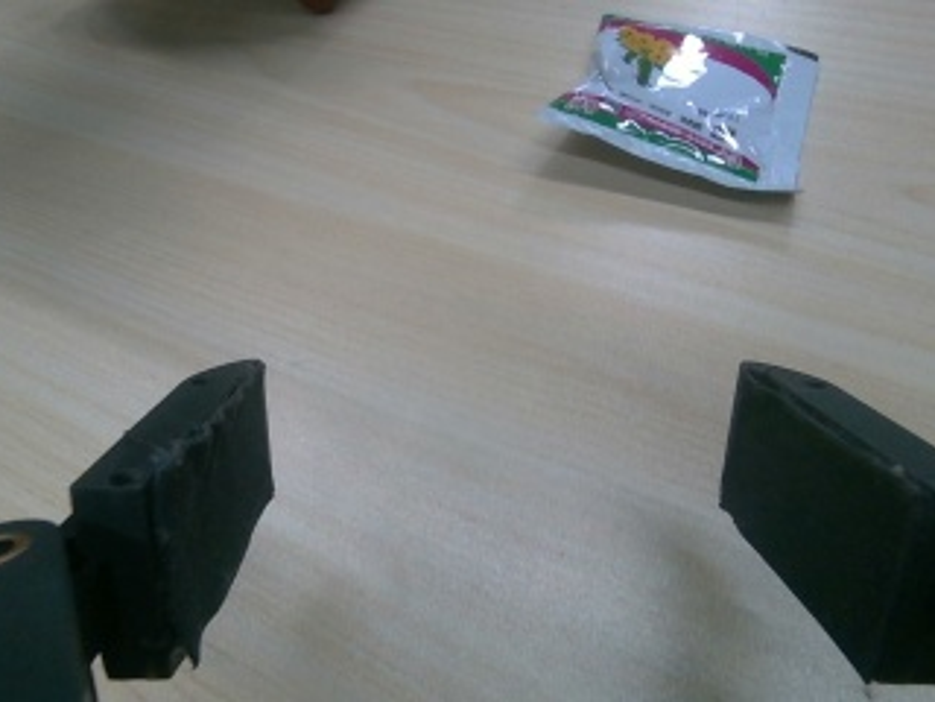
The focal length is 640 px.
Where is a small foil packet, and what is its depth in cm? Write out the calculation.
Position in the image: (688, 100)
Opposite edges: (587, 69), (804, 129)
Size in the image = sqrt((804 - 587)**2 + (129 - 69)**2) = 225 px
Real size ~ 6.4 cm
Distance = focal length * real size / size in the image = 640 * 6.4 / 225 = 18.2 cm
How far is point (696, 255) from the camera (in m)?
0.155
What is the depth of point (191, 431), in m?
0.073
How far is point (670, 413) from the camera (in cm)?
13.1
